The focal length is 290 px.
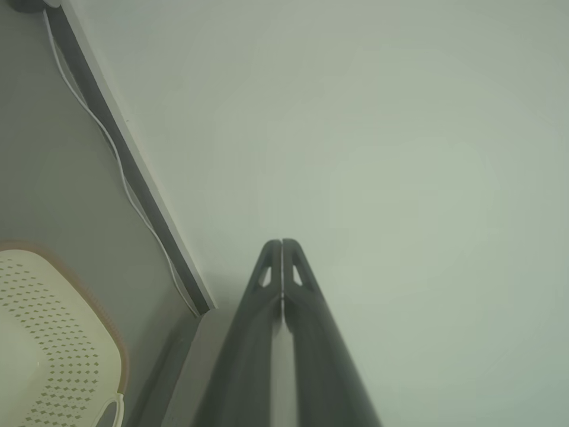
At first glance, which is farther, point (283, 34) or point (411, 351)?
point (411, 351)

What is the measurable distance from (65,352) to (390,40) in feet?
2.539

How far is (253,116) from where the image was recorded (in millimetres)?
635

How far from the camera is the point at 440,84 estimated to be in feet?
1.810

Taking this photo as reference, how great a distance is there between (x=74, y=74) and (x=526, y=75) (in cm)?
90.5

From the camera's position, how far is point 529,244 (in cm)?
69.0

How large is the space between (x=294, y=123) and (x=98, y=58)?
436 millimetres

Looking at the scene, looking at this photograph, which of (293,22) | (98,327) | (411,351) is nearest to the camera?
(98,327)

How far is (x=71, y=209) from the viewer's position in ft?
1.885

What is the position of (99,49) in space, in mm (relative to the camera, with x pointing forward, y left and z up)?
(605, 387, 343)

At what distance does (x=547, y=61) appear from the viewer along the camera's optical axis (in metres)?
0.504

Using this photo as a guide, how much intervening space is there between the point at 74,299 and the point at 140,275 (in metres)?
0.345

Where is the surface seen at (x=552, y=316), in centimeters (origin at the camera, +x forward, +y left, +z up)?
(78.2, -77.3, -29.8)

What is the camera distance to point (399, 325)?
0.901 meters

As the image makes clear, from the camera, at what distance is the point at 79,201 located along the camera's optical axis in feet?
1.946

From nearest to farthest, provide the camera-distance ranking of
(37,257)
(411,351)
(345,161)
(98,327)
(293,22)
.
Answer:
(37,257) → (98,327) → (293,22) → (345,161) → (411,351)

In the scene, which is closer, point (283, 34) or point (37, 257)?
point (37, 257)

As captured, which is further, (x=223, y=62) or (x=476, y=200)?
(x=476, y=200)

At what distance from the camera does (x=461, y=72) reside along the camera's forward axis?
1.758 feet

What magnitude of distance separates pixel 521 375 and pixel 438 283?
546mm

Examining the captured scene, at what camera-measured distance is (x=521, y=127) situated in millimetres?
567

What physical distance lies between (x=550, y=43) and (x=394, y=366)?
1.006 meters

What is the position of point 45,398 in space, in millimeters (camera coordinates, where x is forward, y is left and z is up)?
(424, 376, -290)
